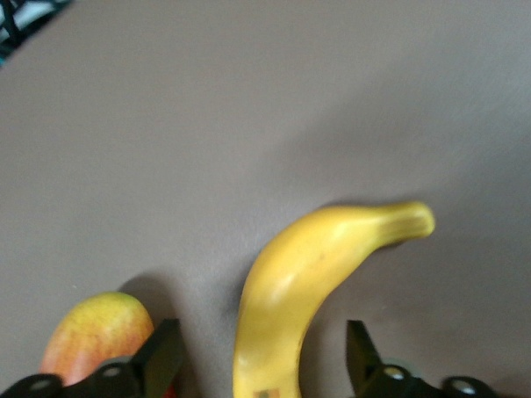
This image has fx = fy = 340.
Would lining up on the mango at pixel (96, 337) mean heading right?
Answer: No
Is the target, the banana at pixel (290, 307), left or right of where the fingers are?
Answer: Right
